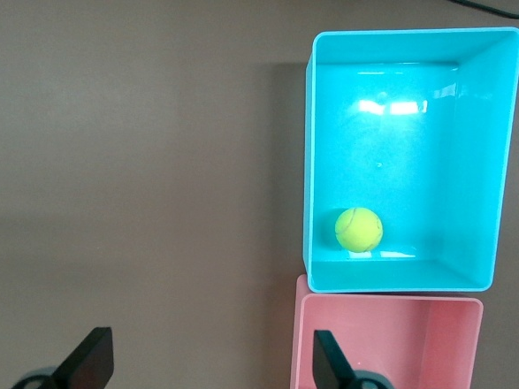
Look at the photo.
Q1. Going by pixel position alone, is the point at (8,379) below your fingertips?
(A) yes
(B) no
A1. (A)

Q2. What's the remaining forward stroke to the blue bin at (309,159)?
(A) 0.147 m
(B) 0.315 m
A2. (B)

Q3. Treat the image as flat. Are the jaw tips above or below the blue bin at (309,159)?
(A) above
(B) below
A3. (B)

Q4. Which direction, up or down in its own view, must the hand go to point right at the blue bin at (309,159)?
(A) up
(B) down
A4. (A)

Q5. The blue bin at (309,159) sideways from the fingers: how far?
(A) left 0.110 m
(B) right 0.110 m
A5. (B)

